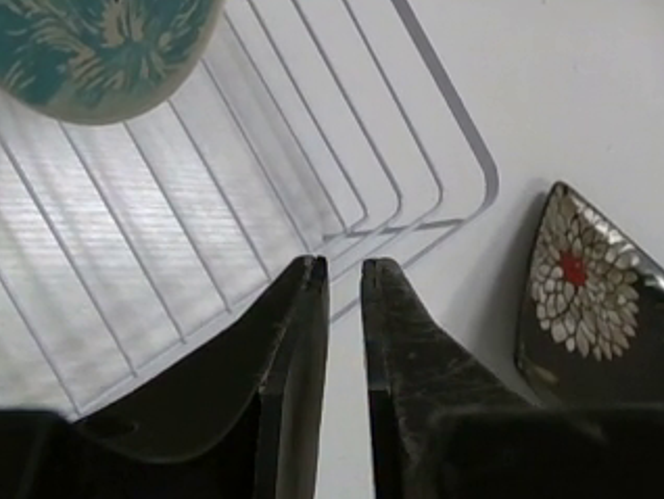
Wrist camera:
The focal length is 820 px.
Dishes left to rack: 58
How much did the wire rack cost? I can't tell the rack's price from a photo.
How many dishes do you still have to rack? There are 58 dishes left to rack.
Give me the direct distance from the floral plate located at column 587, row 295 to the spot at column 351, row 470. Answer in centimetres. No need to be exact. around 23 cm
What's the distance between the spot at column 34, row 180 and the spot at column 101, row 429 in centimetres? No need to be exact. around 35 cm
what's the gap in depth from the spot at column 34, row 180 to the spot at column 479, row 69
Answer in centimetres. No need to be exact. around 21 cm
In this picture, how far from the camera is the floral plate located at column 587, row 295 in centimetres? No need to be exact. around 59 cm
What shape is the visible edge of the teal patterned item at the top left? Rounded, a smooth curve
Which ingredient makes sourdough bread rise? Sourdough starter (wild yeast)
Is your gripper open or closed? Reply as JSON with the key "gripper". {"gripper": "open"}
